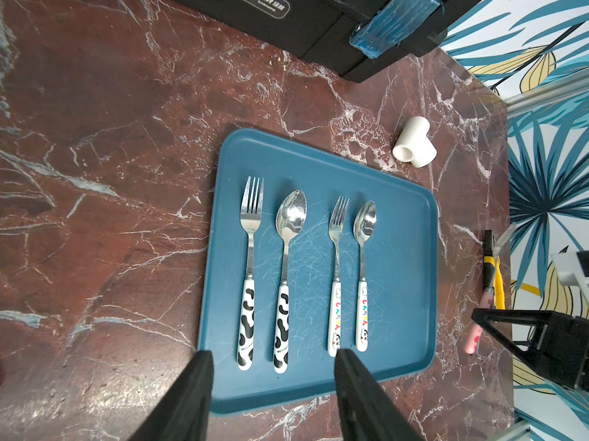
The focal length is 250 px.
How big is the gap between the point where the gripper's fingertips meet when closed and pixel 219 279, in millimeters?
161

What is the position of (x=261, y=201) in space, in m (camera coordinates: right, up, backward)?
(-0.037, 0.019, -0.264)

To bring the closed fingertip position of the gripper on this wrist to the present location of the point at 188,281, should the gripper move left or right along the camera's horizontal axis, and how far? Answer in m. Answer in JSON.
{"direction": "left", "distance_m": 0.094}

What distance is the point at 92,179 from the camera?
7.57 inches

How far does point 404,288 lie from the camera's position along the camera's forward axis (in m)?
0.40

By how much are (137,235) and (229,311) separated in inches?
4.31

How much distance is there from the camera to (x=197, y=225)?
0.779 ft

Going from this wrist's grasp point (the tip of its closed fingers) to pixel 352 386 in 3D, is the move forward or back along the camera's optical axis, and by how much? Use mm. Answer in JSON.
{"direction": "back", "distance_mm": 17}

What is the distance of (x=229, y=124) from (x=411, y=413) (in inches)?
18.54

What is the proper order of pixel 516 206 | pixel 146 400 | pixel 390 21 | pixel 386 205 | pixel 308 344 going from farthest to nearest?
pixel 516 206
pixel 386 205
pixel 308 344
pixel 390 21
pixel 146 400

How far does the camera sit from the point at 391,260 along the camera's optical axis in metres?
0.39

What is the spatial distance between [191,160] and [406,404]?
0.45 meters

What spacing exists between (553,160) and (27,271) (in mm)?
964

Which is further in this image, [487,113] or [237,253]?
[487,113]

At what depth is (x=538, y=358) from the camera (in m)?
0.29

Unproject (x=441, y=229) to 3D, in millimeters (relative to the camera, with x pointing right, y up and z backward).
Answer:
(265, -16, -477)

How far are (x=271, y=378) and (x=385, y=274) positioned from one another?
20.8cm

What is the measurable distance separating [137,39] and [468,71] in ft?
2.30

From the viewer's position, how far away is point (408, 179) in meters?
0.43

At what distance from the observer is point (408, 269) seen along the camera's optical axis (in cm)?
40.6

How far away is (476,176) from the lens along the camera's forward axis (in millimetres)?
565

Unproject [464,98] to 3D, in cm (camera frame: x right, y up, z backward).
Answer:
(35.6, 24.2, -55.6)

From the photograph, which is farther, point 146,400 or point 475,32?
point 475,32

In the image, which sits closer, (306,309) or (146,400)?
(146,400)

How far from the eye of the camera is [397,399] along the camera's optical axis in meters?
0.38

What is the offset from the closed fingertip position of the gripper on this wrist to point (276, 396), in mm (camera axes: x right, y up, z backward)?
(-12, -127, -170)

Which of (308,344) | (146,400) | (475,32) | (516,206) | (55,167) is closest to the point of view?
(55,167)
